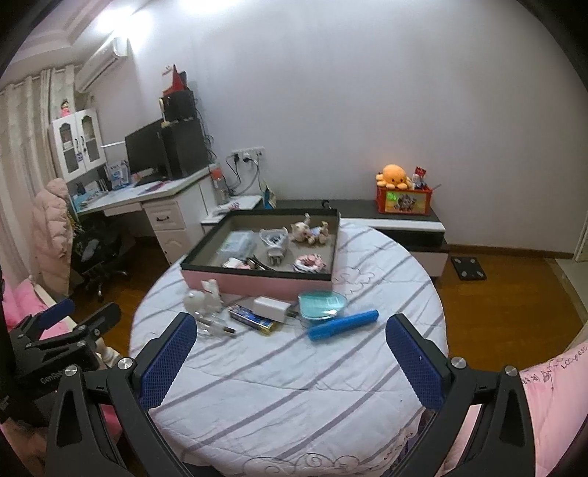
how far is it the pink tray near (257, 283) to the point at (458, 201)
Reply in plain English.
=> The Euclidean distance from the pink tray near (257, 283) to the point at (458, 201) measures 1.574 meters.
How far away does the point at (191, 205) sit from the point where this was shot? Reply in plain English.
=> Seen from the camera, the point at (191, 205) lies at a depth of 1.277 meters.
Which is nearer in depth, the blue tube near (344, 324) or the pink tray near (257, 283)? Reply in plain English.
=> Between the blue tube near (344, 324) and the pink tray near (257, 283), the one more in the foreground is the blue tube.
